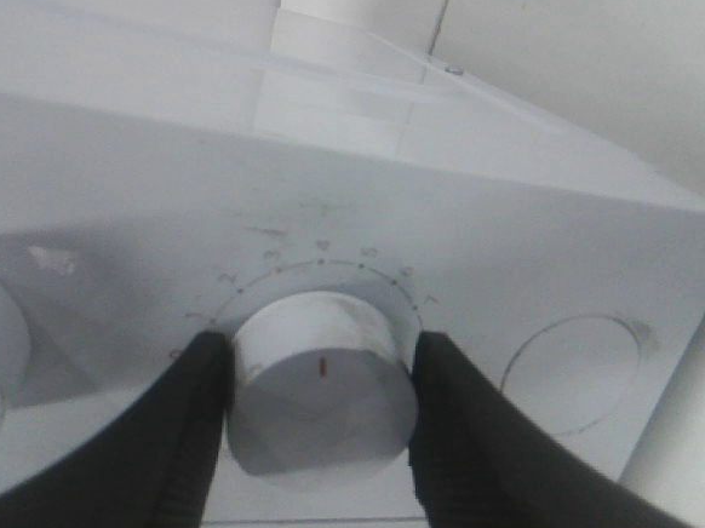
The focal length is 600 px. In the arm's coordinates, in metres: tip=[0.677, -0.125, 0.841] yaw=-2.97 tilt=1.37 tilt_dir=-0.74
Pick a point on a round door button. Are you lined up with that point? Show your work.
Round door button: pixel (571, 376)
Spot straight below the gripper: (318, 383)
Gap right in the picture ≈ 0.006 m
Gap up in the picture ≈ 0.005 m
Picture right, in the arm's axes = (cos(yaw), sin(yaw)) = (cos(-2.97), sin(-2.97)) = (-0.985, -0.171)
Picture up, in the arm's axes = (-sin(yaw), cos(yaw)) = (0.171, -0.985)
Move = gap right * picture right + gap up * picture up = 0.006 * (-0.985, -0.171) + 0.005 * (0.171, -0.985) = (-0.005, -0.006) m
New position = tip + move = (0.677, -0.125) + (-0.005, -0.006) = (0.672, -0.131) m
Length of the move = sqrt((-0.005)^2 + (-0.006)^2) = 0.008 m
Lined up (within 0.02 m)? 0.008 < 0.02, so yes
